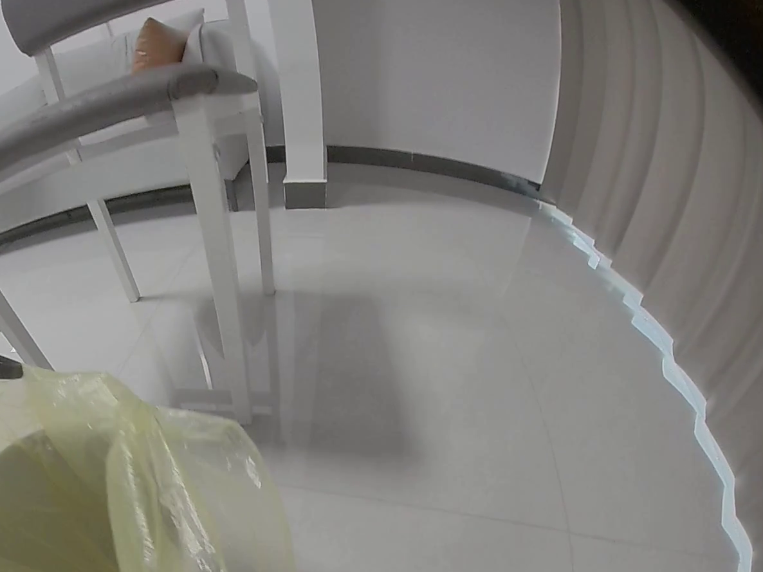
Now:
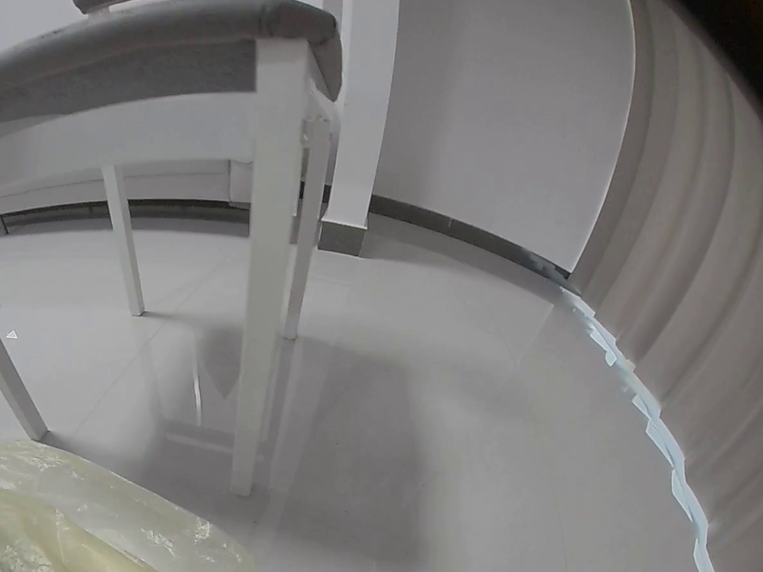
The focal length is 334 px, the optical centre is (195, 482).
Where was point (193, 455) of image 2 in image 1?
[203, 402]
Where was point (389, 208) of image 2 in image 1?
[350, 154]
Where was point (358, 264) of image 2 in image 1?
[326, 215]
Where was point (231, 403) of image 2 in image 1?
[228, 356]
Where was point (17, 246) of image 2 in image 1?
[11, 263]
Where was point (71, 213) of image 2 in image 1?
[52, 222]
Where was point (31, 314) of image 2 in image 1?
[42, 320]
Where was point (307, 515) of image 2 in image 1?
[303, 430]
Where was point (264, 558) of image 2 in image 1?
[273, 468]
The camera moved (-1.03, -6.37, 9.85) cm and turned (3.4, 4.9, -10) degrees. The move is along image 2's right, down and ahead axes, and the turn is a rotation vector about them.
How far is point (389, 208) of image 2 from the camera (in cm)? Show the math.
Same point in image 1: (350, 154)
Lens distortion: too large to triangulate
Estimated depth ~ 113.1 cm
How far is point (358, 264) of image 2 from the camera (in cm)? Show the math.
Same point in image 1: (326, 215)
Lens distortion: too large to triangulate
Estimated depth ~ 82.4 cm
